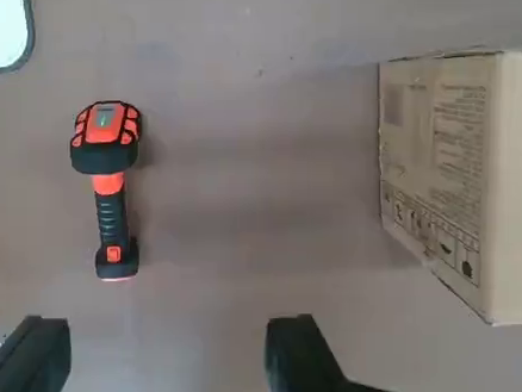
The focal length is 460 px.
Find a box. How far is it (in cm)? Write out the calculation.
Pixel: (478, 128)
Opposite edges: (478, 54), (478, 312)
Span in the image = 312 - 54 = 258 px
Real span ≈ 19.5 cm
Depth = focal length * real span / span in the image = 460 * 19.5 / 258 = 34.8 cm
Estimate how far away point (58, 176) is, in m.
0.56
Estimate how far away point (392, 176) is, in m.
0.50
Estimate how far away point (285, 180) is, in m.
0.56
